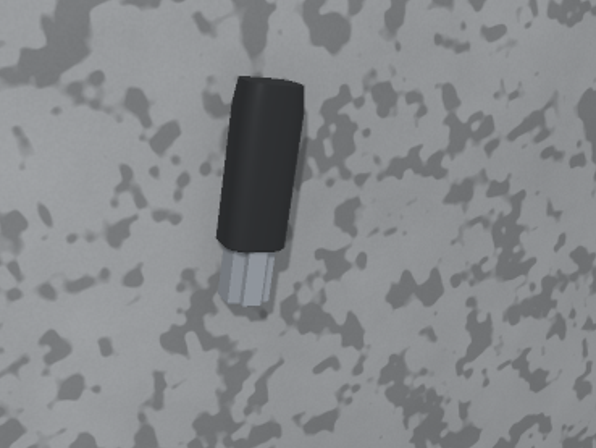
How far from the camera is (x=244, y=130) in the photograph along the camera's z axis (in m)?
0.186

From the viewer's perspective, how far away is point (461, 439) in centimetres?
27.4

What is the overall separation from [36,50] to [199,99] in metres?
0.039

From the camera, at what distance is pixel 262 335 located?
0.221 m

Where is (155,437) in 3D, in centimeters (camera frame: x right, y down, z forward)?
(-3.9, 5.9, 21.5)

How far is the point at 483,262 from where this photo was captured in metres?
0.252

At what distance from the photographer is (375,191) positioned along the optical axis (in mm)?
224

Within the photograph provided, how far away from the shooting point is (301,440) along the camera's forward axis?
9.47 inches

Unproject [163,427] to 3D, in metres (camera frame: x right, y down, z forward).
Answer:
(-0.037, 0.056, 0.216)

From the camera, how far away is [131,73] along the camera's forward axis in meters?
0.181

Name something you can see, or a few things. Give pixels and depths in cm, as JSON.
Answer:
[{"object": "plug", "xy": [257, 185], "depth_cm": 19.0}]

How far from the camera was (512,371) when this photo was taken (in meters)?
0.275

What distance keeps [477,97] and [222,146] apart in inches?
3.11
